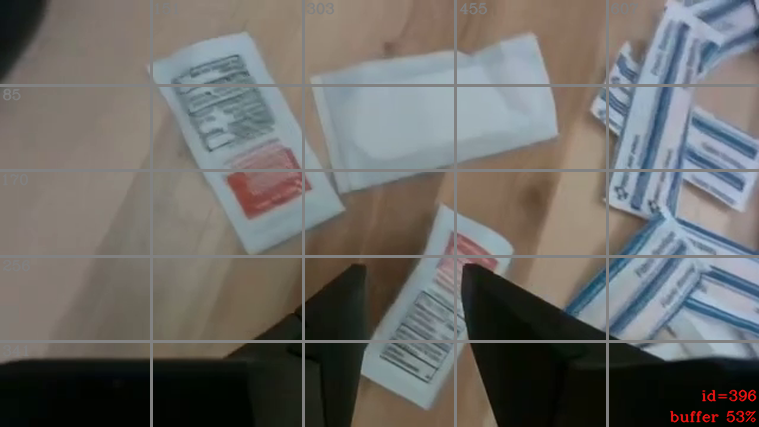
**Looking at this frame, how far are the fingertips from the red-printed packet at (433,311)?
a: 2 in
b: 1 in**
b

